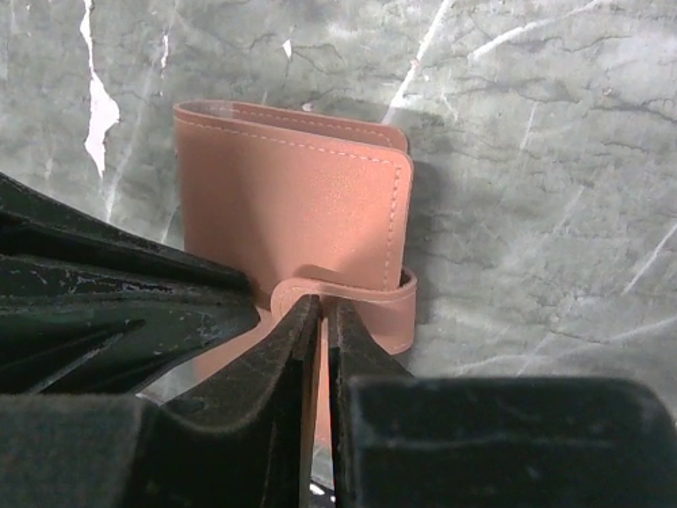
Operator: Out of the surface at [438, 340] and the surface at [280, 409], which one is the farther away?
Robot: surface at [438, 340]
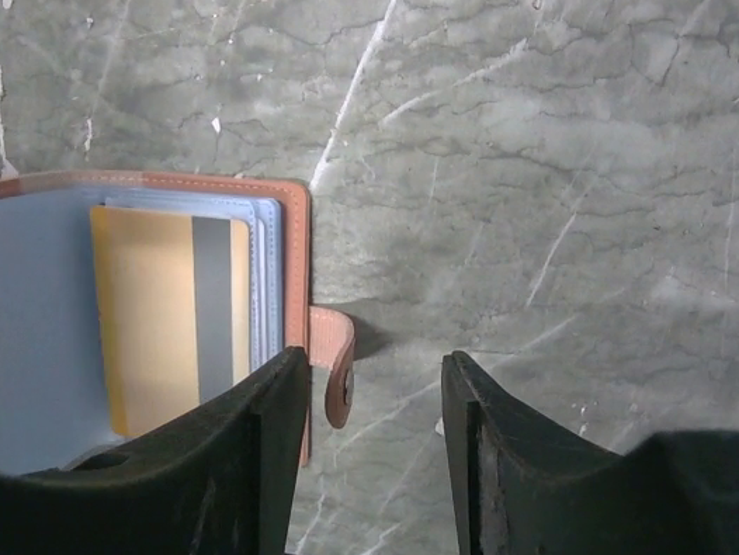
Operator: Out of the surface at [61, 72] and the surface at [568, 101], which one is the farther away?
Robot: surface at [61, 72]
